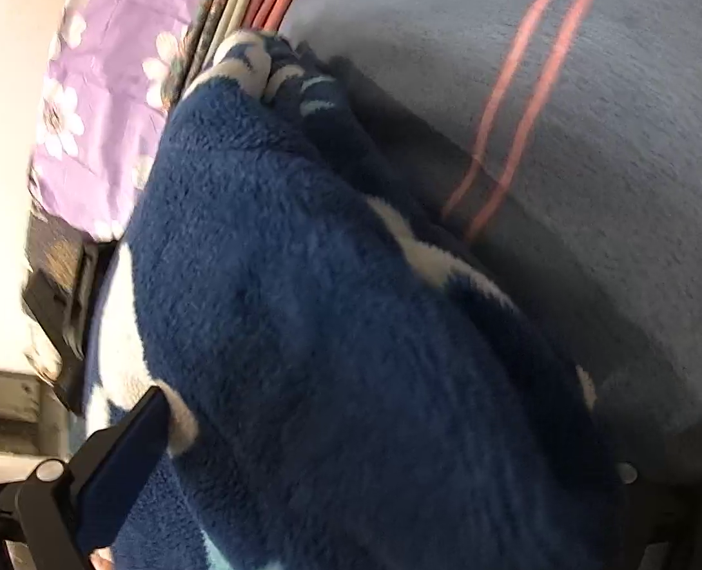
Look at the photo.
The distance between the lens and point x=571, y=42 is 7.6 centimeters.
From where the picture was taken, point x=55, y=448 is about 267.0 centimeters away.
Of point x=76, y=120 and point x=62, y=269, the camera is closer to point x=76, y=120.
